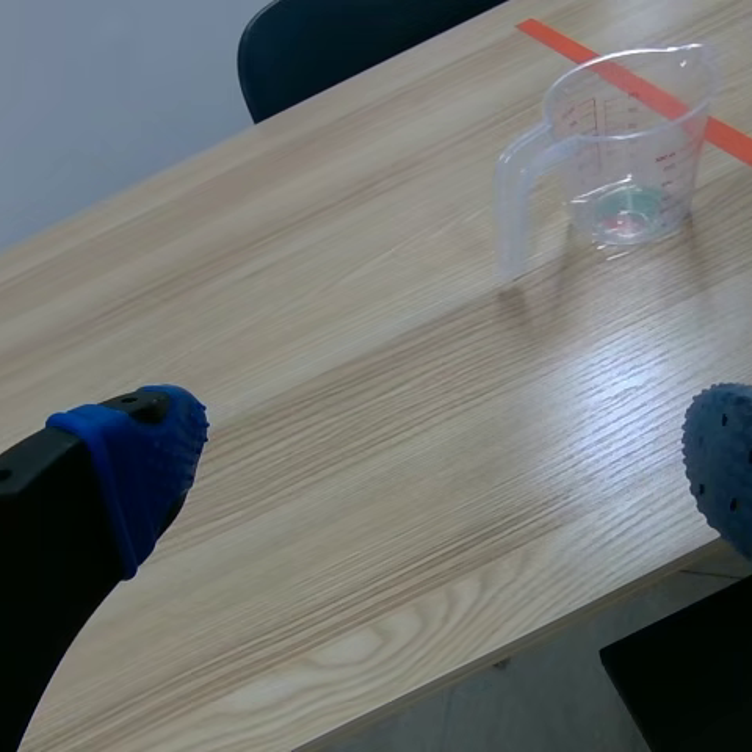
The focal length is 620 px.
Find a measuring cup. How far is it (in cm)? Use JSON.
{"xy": [639, 86], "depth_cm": 37.0}
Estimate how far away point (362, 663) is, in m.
0.281
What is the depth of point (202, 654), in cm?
30.8
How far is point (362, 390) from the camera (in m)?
0.381
